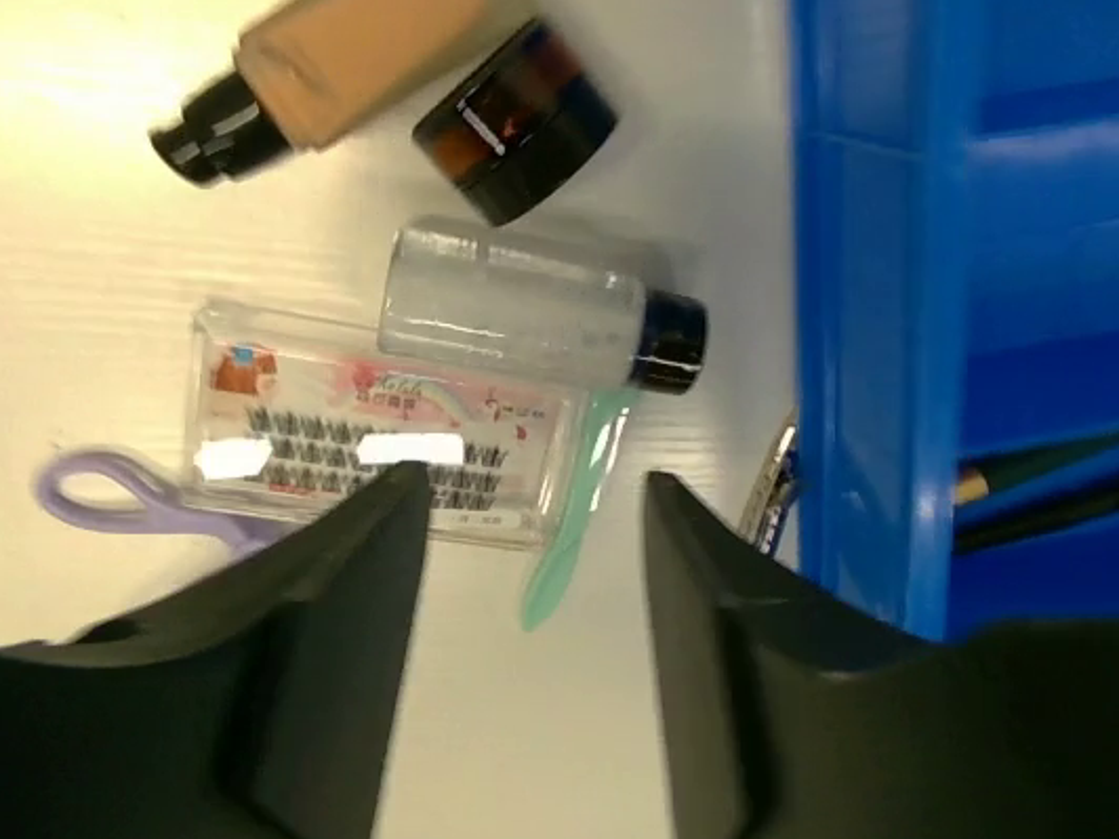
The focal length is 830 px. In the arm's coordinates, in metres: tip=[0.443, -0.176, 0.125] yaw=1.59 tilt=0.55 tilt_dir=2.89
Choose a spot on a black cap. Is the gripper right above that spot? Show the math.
Black cap: at (224, 135)
Going straight down, the gripper lands at: (494, 347)
Offset right in the picture ≈ -0.066 m
Offset up in the picture ≈ 0.055 m
Picture right, in the arm's axes = (cos(yaw), sin(yaw)) = (cos(1.59), sin(1.59)) = (-0.019, 1.000)
Picture up, in the arm's axes = (-sin(yaw), cos(yaw)) = (-1.000, -0.019)
Move = offset right · picture right + offset up · picture up = -0.066 · (-0.019, 1.000) + 0.055 · (-1.000, -0.019) = (-0.054, -0.067) m
Goal = tip + move = (0.443, -0.176) + (-0.054, -0.067) = (0.389, -0.243) m
Distance to move = √((-0.054)² + (-0.067)²) = 0.086 m
Lined up (within 0.02 m)? 0.086 ≥ 0.02, so no
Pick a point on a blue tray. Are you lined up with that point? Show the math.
Blue tray: at (1014, 97)
Going straight down, the gripper lands at: (494, 347)
Offset right in the picture ≈ 0.157 m
Offset up in the picture ≈ 0.064 m
Picture right, in the arm's axes = (cos(yaw), sin(yaw)) = (cos(1.59), sin(1.59)) = (-0.019, 1.000)
Picture up, in the arm's axes = (-sin(yaw), cos(yaw)) = (-1.000, -0.019)
Move = offset right · picture right + offset up · picture up = 0.157 · (-0.019, 1.000) + 0.064 · (-1.000, -0.019) = (-0.067, 0.156) m
Goal = tip + move = (0.443, -0.176) + (-0.067, 0.156) = (0.376, -0.020) m
Distance to move = √((-0.067)² + 0.156²) = 0.170 m
Lined up (within 0.02 m)? 0.170 ≥ 0.02, so no
